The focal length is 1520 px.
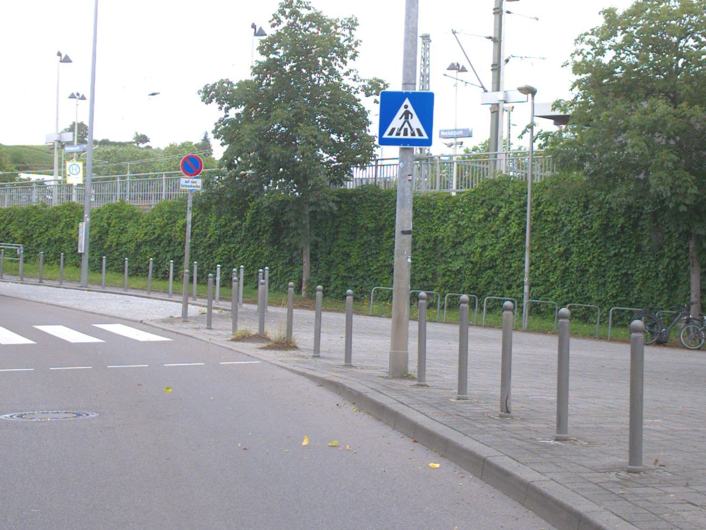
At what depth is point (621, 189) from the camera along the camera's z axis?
37.8 m

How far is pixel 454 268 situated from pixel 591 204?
484cm

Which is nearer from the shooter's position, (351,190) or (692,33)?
(692,33)

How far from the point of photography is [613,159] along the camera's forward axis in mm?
36237

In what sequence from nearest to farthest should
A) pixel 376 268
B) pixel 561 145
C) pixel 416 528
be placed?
pixel 416 528 → pixel 561 145 → pixel 376 268

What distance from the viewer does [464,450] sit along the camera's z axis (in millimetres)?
10436

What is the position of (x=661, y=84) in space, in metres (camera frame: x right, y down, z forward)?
(7.29, -4.24, 36.01)

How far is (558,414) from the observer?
1279 centimetres

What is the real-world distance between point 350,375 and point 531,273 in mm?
25908

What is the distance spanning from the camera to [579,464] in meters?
9.67

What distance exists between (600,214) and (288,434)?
29415mm

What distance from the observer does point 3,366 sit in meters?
18.4

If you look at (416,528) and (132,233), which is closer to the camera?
(416,528)

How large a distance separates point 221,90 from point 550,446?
34.6 metres

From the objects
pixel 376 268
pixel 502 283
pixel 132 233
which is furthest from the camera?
pixel 132 233

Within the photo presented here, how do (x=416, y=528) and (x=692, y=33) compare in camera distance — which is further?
(x=692, y=33)

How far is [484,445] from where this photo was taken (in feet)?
34.4

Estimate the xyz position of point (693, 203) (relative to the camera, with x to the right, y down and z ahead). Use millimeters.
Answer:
(8284, -1478, 36979)

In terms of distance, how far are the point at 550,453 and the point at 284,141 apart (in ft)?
114

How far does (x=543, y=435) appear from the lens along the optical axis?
438 inches

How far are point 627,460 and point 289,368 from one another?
8.52 meters

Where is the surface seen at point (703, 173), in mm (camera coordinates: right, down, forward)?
(8482, -2195, 36858)

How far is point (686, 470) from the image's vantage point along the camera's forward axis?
944 centimetres
